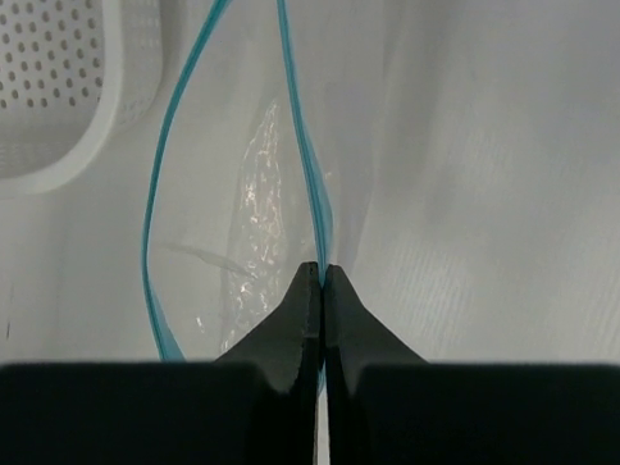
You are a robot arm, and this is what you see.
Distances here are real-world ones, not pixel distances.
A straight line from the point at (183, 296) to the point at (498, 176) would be 0.225m long.
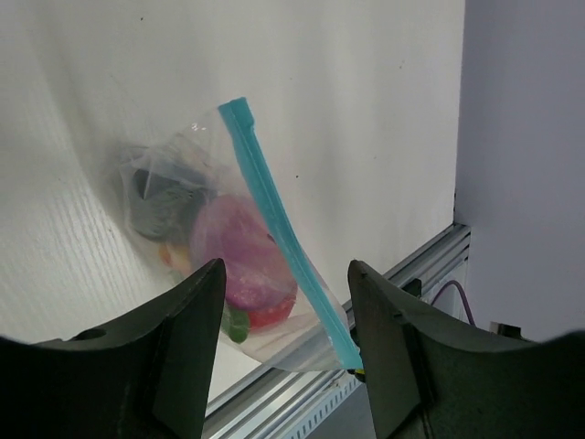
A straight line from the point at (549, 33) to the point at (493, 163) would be 0.219m long.
